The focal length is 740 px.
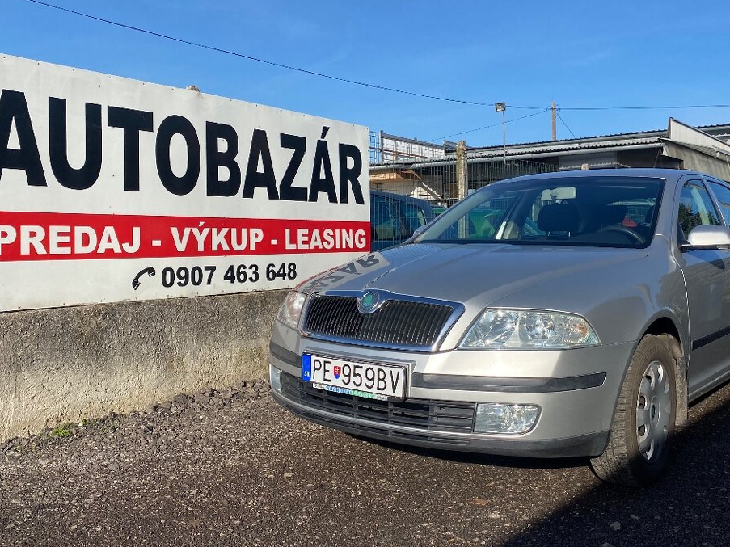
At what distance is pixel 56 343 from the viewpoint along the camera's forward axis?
4759 millimetres

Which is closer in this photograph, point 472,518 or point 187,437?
point 472,518

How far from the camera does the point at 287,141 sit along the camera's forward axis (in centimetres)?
648

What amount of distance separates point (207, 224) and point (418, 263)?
7.82ft

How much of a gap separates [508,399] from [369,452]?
4.39 feet

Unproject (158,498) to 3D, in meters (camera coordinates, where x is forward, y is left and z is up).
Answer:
(3.73, 1.00, -1.09)

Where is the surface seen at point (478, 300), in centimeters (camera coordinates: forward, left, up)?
(330, -51, -12)

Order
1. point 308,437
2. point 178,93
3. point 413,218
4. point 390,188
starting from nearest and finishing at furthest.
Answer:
1. point 308,437
2. point 178,93
3. point 413,218
4. point 390,188

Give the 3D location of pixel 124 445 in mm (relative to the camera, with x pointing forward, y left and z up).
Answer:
(4576, 1423, -1022)

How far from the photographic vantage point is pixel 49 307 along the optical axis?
15.7ft

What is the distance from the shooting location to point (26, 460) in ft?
14.2

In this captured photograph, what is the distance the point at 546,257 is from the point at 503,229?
900mm

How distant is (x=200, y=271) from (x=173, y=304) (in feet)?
1.19

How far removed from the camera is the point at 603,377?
3.23m

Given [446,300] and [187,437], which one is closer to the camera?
[446,300]

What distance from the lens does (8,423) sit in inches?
178

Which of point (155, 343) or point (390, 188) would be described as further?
point (390, 188)

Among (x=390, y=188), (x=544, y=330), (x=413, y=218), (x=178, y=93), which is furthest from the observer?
(x=390, y=188)

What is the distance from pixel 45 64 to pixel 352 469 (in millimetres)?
3177

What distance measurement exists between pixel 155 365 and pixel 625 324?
3346mm

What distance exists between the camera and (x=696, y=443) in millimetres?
4258

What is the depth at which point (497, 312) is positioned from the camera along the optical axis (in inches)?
128

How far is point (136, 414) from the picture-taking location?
516cm
